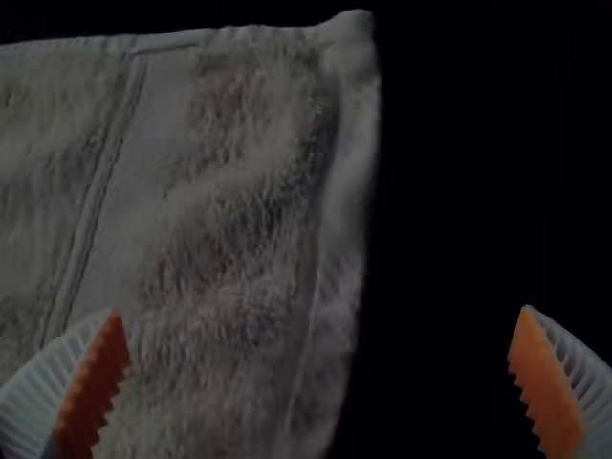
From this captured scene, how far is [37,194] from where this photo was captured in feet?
0.514

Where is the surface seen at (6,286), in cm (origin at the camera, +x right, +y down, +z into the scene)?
(-10.3, 1.5, 14.7)

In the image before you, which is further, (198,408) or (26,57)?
(26,57)

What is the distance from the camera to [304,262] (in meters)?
0.139

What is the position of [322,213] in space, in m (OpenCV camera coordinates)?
(0.003, -0.007, 0.143)

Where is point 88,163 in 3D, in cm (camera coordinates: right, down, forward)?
(-7.4, -2.6, 15.8)

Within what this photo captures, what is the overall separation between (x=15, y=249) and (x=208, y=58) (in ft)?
0.304

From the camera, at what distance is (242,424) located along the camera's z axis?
12.7 cm

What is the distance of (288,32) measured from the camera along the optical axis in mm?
163

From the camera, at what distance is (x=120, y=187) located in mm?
155

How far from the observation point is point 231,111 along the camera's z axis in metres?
0.158

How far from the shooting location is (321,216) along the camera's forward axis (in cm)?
14.3

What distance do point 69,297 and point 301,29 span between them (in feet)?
0.374

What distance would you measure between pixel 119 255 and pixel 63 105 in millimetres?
68

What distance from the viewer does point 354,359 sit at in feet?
0.433

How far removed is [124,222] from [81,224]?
16 millimetres

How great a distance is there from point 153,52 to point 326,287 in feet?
0.346

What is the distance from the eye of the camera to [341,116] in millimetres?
151

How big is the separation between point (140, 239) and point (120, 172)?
0.025 meters
